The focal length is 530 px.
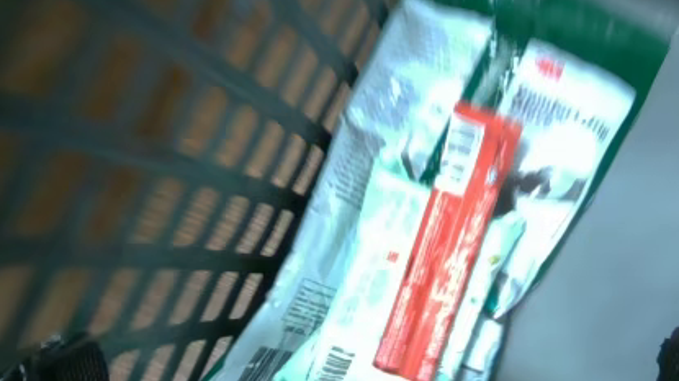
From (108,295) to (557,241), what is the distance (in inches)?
7.59

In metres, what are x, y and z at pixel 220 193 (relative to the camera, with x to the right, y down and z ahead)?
(-0.048, 0.001, 0.223)

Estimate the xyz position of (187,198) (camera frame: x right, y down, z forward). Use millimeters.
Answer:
(-57, 3, 206)

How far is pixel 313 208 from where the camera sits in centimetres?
26.5

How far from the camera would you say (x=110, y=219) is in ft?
0.582

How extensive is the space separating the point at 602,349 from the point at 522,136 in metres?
0.110

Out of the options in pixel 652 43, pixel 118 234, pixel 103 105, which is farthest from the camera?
pixel 652 43

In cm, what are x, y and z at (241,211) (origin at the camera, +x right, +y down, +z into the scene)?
(-4.3, 0.9, 24.1)

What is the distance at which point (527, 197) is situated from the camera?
0.253 meters

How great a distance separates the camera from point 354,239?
25.5 centimetres

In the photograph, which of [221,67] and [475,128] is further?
[475,128]

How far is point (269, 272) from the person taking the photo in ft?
0.941

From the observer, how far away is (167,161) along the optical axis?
18.8 centimetres

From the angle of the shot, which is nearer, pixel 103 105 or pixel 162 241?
pixel 103 105

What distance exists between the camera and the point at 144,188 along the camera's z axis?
18.5 centimetres

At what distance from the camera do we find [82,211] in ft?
0.546

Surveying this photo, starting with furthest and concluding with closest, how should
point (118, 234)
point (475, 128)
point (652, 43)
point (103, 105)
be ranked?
point (652, 43) > point (475, 128) > point (118, 234) > point (103, 105)

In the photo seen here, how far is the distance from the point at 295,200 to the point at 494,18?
0.137m

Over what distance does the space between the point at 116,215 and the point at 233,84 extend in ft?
0.199

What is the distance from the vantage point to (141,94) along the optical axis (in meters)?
0.165

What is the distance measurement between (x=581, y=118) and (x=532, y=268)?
0.254 ft

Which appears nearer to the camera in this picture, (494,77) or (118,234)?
(118,234)

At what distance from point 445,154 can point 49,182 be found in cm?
14.8
